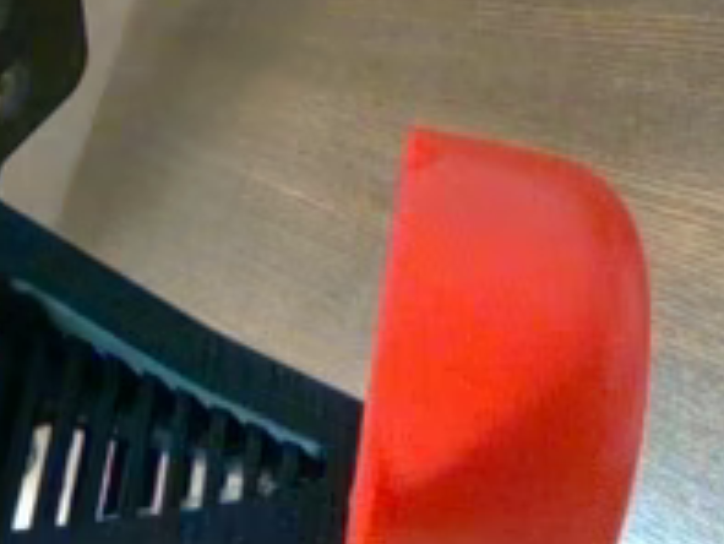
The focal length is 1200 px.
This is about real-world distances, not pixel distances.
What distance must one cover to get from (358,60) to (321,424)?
391mm

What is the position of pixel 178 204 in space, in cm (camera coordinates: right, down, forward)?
(-10.2, -3.8, 66.5)

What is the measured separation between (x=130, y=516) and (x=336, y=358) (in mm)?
329

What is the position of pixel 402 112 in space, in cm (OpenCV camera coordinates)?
(1.6, -6.4, 47.9)

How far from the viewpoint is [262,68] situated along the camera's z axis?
2.025 feet

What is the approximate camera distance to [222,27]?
0.69 metres

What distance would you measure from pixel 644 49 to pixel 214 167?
0.31 metres

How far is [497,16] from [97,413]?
31.8 centimetres

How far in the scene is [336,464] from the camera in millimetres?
151

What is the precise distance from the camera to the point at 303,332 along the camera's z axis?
0.50 metres

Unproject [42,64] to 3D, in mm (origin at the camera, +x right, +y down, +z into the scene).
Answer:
(-54, -35, 202)

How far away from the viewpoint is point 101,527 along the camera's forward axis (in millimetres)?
138

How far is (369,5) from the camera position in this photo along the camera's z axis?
533 mm

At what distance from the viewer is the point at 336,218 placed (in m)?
0.50

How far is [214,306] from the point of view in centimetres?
58.0

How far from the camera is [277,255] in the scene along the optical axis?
541mm
